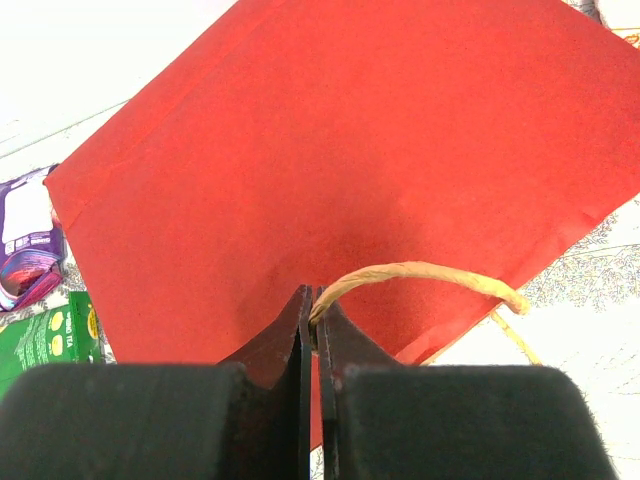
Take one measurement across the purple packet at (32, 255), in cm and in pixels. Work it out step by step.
True span: about 14.2 cm
Endpoints: (32, 172), (32, 302)
Span in the image = 302 - 172 = 130 px
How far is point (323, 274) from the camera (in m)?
0.20
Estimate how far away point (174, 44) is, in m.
0.42
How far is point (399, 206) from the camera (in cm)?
19.6
